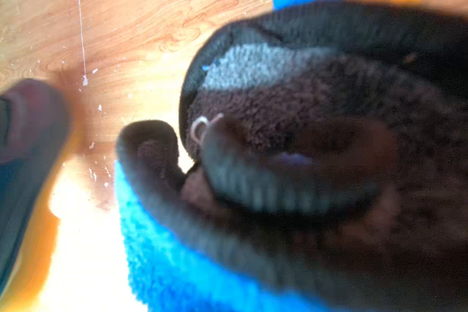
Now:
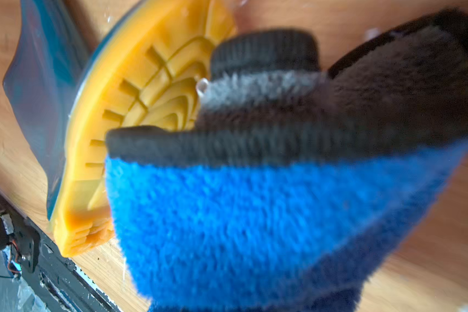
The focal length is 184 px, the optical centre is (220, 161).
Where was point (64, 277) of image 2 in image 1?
out of view
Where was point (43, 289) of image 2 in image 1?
out of view
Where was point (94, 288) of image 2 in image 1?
out of view
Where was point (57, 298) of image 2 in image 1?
out of view
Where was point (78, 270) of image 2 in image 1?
out of view
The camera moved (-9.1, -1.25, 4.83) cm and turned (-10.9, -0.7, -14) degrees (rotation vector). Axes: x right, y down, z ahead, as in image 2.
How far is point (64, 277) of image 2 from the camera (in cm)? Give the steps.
In image 1: out of view, so can't triangulate
Depth by eye ≈ 28.9 cm
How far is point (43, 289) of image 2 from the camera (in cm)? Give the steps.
In image 1: out of view, so can't triangulate
Depth by eye ≈ 31.6 cm
